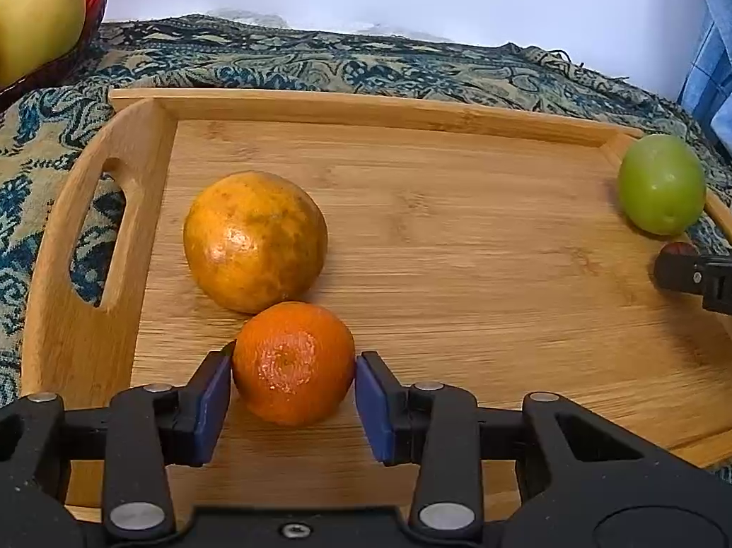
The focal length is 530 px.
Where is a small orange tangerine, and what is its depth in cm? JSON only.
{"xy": [295, 364], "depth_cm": 15.6}
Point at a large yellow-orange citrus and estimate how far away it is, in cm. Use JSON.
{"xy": [254, 240], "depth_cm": 17.6}
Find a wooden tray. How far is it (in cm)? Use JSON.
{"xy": [510, 229], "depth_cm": 25.8}
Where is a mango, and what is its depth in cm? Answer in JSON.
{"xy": [37, 21], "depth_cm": 31.4}
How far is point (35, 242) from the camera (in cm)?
22.6
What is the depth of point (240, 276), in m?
0.18
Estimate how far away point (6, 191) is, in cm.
25.2
